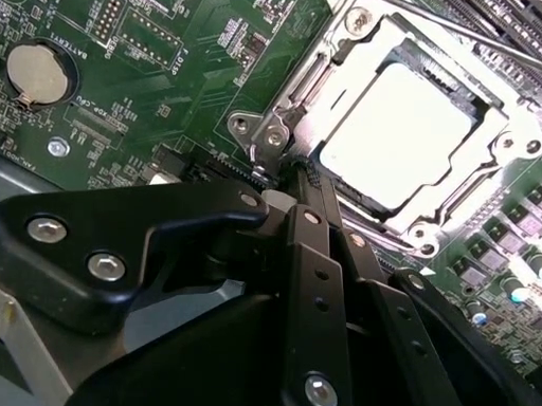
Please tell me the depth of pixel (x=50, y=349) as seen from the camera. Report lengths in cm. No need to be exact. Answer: 7 cm
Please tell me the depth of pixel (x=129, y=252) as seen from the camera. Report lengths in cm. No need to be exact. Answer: 8 cm
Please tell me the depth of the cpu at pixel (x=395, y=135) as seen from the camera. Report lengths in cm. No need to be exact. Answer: 15 cm
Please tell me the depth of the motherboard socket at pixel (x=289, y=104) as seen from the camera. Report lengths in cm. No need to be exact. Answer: 15 cm
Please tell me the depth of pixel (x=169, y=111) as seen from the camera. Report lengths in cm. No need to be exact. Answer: 15 cm
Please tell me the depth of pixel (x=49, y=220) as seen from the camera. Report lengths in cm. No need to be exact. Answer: 8 cm
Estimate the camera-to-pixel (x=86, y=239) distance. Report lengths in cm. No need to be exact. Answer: 8 cm
